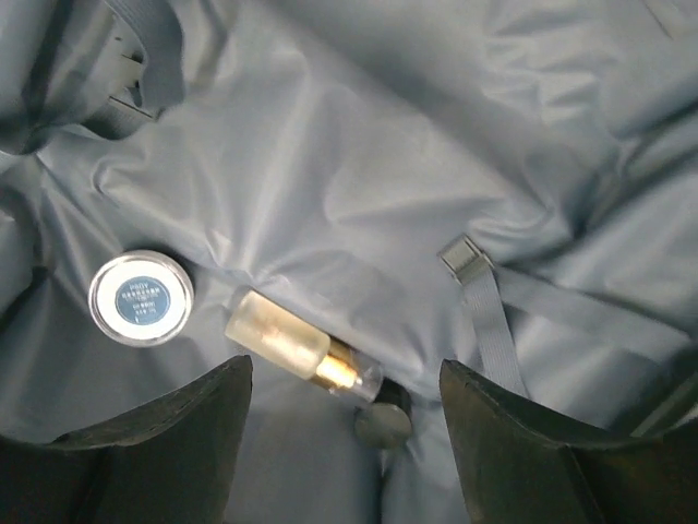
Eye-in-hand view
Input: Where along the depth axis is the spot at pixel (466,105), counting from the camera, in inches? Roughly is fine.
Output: 10 inches
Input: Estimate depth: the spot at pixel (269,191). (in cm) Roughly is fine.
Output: 27 centimeters
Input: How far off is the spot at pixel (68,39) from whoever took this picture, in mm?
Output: 227 millimeters
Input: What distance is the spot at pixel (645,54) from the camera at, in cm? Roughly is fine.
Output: 26 centimeters
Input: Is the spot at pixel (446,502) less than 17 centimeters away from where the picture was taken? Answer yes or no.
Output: no
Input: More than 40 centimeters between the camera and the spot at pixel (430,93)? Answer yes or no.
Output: no
